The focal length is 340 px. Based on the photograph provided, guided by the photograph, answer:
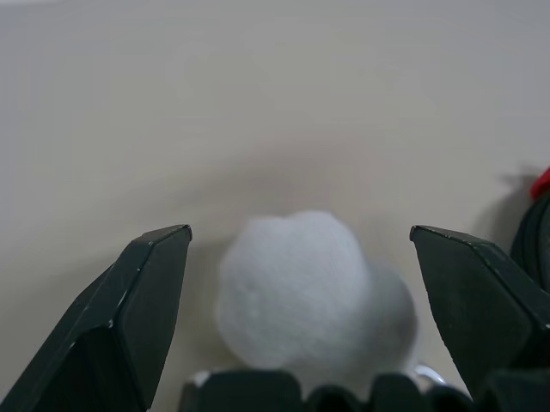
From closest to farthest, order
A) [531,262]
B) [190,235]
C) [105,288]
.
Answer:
[105,288] → [190,235] → [531,262]

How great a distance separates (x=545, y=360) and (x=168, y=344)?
75 mm

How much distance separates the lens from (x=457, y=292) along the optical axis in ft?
0.256

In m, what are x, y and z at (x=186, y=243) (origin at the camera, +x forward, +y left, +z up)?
(0.092, 0.024, -0.009)

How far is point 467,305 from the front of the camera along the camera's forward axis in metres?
0.074

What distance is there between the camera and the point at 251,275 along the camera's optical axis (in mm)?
92

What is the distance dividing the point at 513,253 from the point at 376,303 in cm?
8.6

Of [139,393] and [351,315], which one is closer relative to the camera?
[139,393]

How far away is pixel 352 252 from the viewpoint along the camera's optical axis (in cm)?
9.9

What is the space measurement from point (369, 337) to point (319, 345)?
0.013m

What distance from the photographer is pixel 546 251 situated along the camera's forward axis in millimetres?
132

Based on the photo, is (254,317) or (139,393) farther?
(254,317)

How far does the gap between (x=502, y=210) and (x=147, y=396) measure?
16.1 cm

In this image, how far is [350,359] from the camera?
0.274 ft

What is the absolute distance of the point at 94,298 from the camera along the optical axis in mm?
62

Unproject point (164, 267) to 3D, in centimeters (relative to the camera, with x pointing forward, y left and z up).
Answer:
(7.8, 2.5, -1.4)

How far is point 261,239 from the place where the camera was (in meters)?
0.097

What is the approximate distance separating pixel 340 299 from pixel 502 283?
0.037m

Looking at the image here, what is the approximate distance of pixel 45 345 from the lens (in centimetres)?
5.6

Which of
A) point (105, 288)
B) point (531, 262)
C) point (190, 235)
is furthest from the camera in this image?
point (531, 262)

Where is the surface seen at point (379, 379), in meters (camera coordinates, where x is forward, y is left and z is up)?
(0.056, -0.018, -0.029)

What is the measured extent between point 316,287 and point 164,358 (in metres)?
0.041
